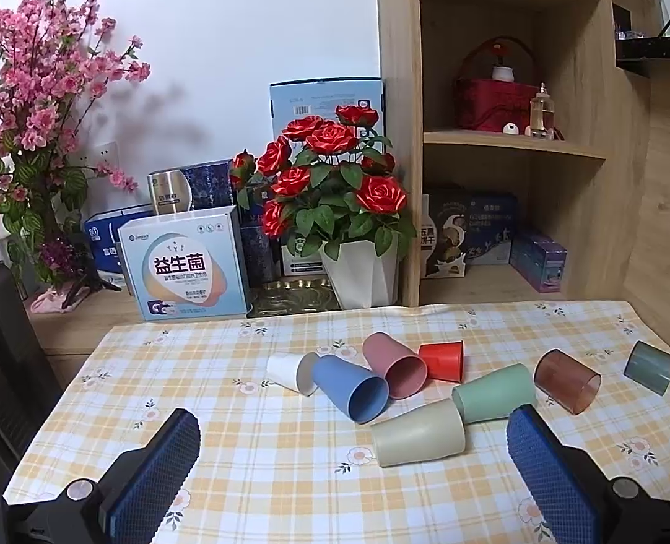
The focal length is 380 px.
### From the viewpoint of this shot, is the spot at pixel (432, 72) under 47 inches away? (yes/no)
Yes

### please estimate depth for the spot at pixel (327, 77)
Use a full sentence.
The spot at pixel (327, 77) lies at roughly 35.9 inches from the camera.

### What is the depth value of the spot at pixel (203, 234)? Use a full sentence.
The spot at pixel (203, 234) is at a depth of 30.6 inches.

### What's the depth of the spot at pixel (464, 369) in this frame? Tell me briefly.
The spot at pixel (464, 369) sits 23.2 inches from the camera.

### How far back from the lens is the spot at pixel (192, 85)? Use a full sentence.
Looking through the camera, the spot at pixel (192, 85) is about 35.8 inches away.

### how far away is the spot at pixel (203, 234) from the spot at pixel (537, 210)
Use a full sentence.
The actual distance between the spot at pixel (537, 210) and the spot at pixel (203, 234) is close to 33.9 inches.

